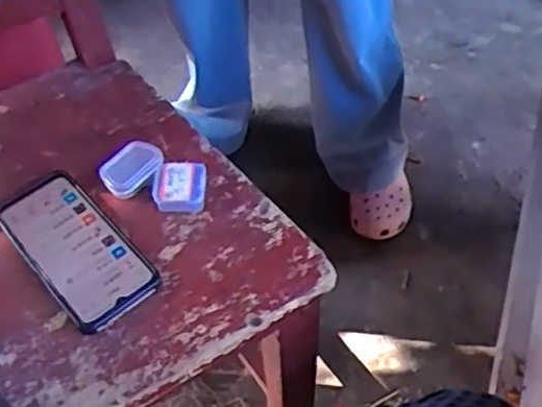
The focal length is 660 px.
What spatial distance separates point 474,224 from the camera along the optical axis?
1197 mm

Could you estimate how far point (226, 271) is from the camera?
0.552 m

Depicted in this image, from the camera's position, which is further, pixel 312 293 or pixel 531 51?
pixel 531 51

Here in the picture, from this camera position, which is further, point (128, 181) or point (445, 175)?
point (445, 175)

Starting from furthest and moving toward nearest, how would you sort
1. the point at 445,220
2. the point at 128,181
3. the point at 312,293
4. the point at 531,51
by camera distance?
the point at 531,51 > the point at 445,220 > the point at 128,181 > the point at 312,293

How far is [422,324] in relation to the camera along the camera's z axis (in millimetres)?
1047

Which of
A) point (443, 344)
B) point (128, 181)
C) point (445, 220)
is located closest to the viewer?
point (128, 181)

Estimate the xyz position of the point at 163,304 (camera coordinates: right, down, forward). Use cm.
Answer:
(-8.8, 8.2, 53.1)

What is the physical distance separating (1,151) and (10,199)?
0.074 m

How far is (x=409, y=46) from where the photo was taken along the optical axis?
5.393 ft

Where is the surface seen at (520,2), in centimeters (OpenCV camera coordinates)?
(63.9, -51.4, 171.0)

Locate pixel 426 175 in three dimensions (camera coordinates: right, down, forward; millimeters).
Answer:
(304, -54, 1294)

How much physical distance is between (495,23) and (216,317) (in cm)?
135.1

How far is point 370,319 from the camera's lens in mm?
1053

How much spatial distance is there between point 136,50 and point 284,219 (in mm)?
1221

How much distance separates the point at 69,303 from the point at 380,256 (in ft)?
2.355

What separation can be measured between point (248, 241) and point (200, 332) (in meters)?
0.096

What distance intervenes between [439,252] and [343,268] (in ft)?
0.562

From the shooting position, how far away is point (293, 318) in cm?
55.0

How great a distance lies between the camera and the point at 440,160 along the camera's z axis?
4.327 feet

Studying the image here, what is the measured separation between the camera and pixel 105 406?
0.477 metres

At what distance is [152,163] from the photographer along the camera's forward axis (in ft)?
2.023

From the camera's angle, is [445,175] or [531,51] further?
[531,51]
